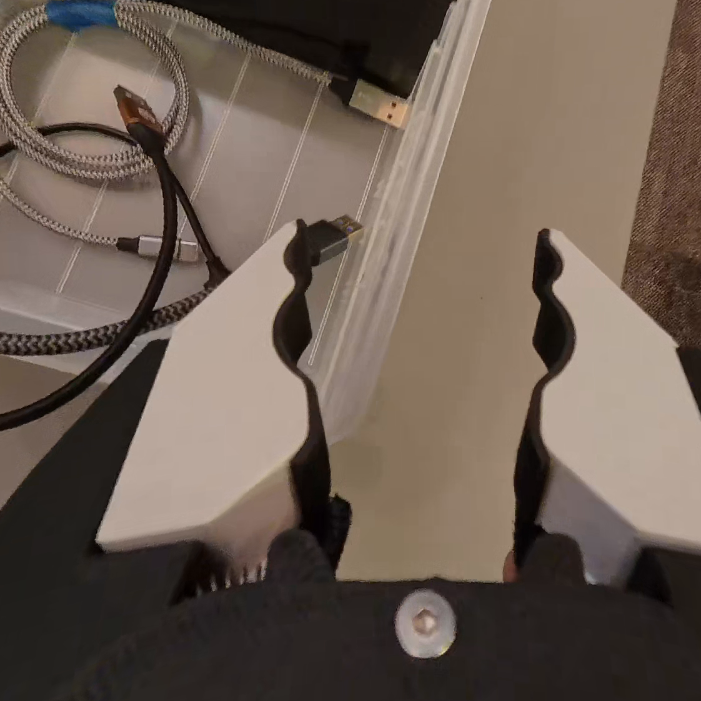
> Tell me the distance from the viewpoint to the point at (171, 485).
7.4 centimeters
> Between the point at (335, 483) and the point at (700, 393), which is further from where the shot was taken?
the point at (335, 483)
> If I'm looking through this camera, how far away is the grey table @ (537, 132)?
22.2 centimeters
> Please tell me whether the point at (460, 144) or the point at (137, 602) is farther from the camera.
the point at (460, 144)
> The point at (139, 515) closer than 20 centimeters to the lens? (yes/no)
yes
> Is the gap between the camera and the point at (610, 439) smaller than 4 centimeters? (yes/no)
no
